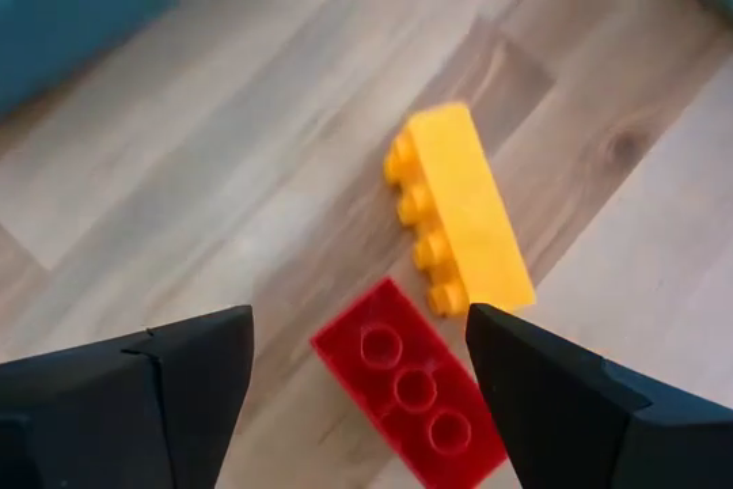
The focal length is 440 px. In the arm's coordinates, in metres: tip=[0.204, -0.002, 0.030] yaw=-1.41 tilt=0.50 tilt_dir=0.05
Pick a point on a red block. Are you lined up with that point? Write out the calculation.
Red block: pixel (394, 366)
Where the gripper would land: (348, 322)
Error right in the image ≈ 0.014 m
Error up in the image ≈ -0.013 m
Image right, in the arm's axes = (cos(yaw), sin(yaw)) = (cos(-1.41), sin(-1.41)) = (0.160, -0.987)
Image up, in the arm's axes = (-sin(yaw), cos(yaw)) = (0.987, 0.160)
Move = error right × image right + error up × image up = 0.014 × (0.160, -0.987) + (-0.013) × (0.987, 0.160) = (-0.011, -0.016) m
Goal = tip + move = (0.204, -0.002) + (-0.011, -0.016) = (0.193, -0.018) m
Length of the move = √((-0.011)² + (-0.016)²) = 0.019 m
Lined up (within 0.02 m)? 0.019 < 0.02, so yes
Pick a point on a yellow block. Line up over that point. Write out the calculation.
Yellow block: pixel (467, 250)
Where the gripper would land: (348, 322)
Error right in the image ≈ 0.036 m
Error up in the image ≈ 0.022 m
Image right, in the arm's axes = (cos(yaw), sin(yaw)) = (cos(-1.41), sin(-1.41)) = (0.160, -0.987)
Image up, in the arm's axes = (-sin(yaw), cos(yaw)) = (0.987, 0.160)
Move = error right × image right + error up × image up = 0.036 × (0.160, -0.987) + 0.022 × (0.987, 0.160) = (0.027, -0.032) m
Goal = tip + move = (0.204, -0.002) + (0.027, -0.032) = (0.231, -0.034) m
Length of the move = √(0.027² + (-0.032)²) = 0.042 m
Lined up to begin with (within 0.02 m)? 0.042 ≥ 0.02, so no
